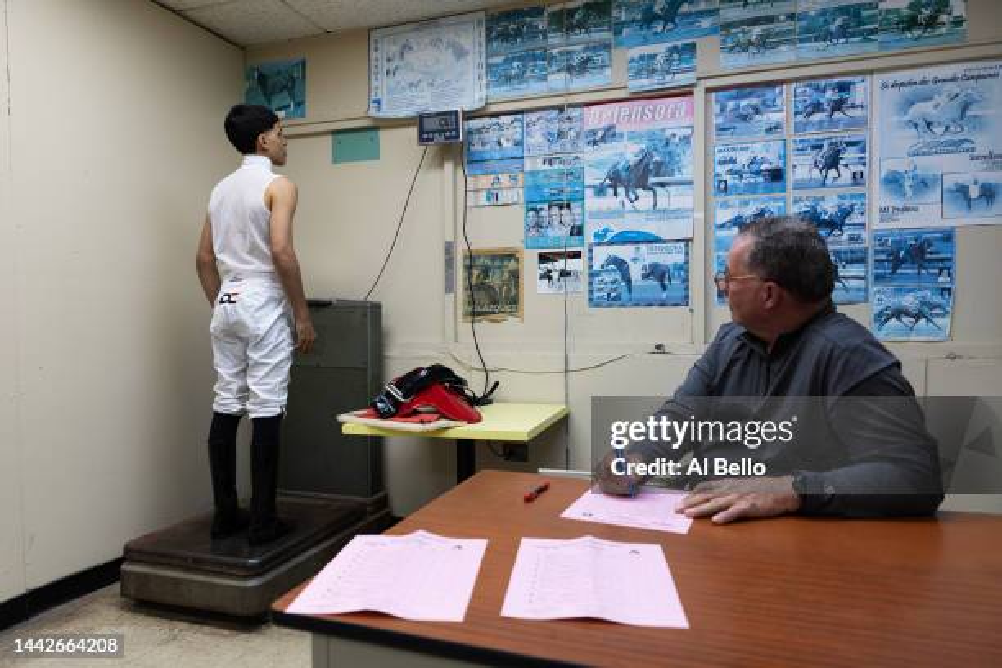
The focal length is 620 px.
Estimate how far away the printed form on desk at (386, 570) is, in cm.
82.9
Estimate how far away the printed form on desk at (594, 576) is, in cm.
81.1
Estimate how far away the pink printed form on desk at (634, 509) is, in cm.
112.9
